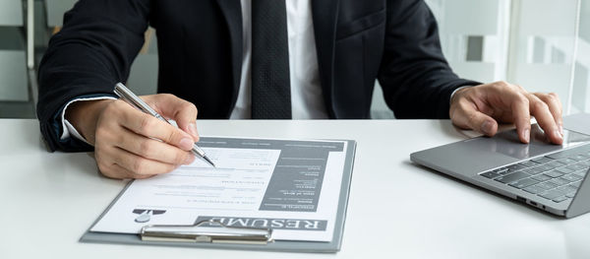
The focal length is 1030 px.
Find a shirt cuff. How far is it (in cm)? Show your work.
Position in the image: (69, 125)
Endpoints: (61, 139), (96, 97)
Size in pixels = sqrt((96 - 61)^2 + (139 - 97)^2) = 55 px
Physical size ≈ 5.8 cm
Depth = focal length * physical size / size in pixels = 1030 * 5.8 / 55 = 108.6 cm
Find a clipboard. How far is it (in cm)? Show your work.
Position in the image: (235, 240)
Endpoints: (80, 240), (345, 215)
Size in pixels = sqrt((345 - 80)^2 + (240 - 215)^2) = 266 px
Physical size ≈ 22.1 cm
Depth = focal length * physical size / size in pixels = 1030 * 22.1 / 266 = 85.6 cm
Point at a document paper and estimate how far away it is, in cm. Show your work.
Position in the image: (242, 189)
Endpoints: (90, 228), (340, 179)
Size in pixels = sqrt((340 - 90)^2 + (228 - 179)^2) = 255 px
Physical size ≈ 23.6 cm
Depth = focal length * physical size / size in pixels = 1030 * 23.6 / 255 = 95.3 cm
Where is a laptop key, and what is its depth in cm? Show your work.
Position in the image: (512, 177)
Endpoints: (495, 179), (529, 174)
Size in pixels = sqrt((529 - 495)^2 + (179 - 174)^2) = 34 px
Physical size ≈ 3.3 cm
Depth = focal length * physical size / size in pixels = 1030 * 3.3 / 34 = 100.0 cm
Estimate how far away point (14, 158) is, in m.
1.06
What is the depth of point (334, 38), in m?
1.43
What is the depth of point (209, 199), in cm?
93.0
